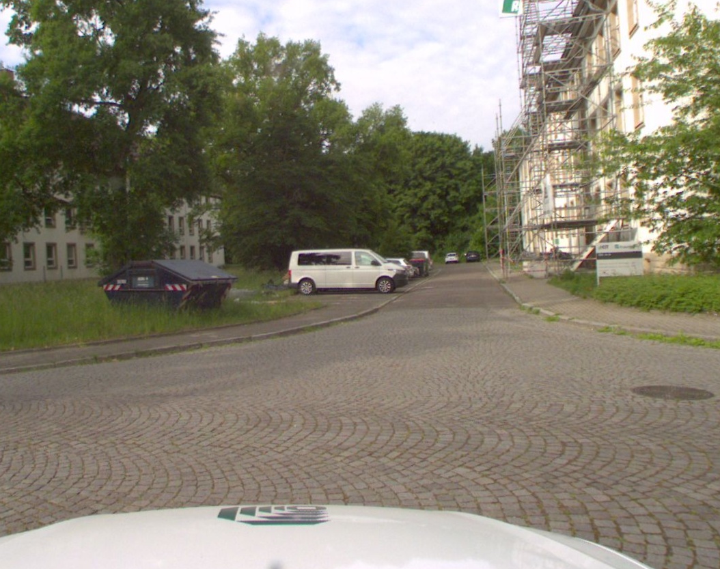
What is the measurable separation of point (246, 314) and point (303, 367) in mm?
7870

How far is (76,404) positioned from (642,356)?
7.44 m

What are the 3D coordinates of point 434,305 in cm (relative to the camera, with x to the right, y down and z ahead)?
(203, 60, 2019)

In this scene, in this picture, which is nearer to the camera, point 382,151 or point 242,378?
point 242,378

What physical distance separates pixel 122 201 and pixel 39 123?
17.1ft

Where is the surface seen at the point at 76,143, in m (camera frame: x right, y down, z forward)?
(-14.58, -7.11, 31.83)

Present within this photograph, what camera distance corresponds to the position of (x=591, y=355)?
32.8 ft

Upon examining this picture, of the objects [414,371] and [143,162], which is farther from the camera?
[143,162]

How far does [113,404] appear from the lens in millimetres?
6991

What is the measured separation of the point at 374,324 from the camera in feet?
49.5

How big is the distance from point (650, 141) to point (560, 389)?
1226cm

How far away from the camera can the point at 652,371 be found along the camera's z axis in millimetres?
8574

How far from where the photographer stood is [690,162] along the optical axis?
51.3 ft

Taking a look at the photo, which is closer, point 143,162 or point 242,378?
point 242,378

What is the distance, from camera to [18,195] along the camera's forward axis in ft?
99.5

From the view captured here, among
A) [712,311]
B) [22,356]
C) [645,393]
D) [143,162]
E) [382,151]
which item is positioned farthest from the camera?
[382,151]

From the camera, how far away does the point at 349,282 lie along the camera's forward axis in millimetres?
28824

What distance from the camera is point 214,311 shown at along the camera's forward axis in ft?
54.3

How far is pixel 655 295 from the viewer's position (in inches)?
600

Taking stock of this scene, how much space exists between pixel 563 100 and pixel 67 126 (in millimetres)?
24133

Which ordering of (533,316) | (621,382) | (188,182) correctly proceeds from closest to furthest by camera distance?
(621,382) → (533,316) → (188,182)

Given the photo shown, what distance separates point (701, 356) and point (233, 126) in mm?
40740

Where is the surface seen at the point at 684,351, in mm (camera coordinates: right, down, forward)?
(4495, 920, 10297)
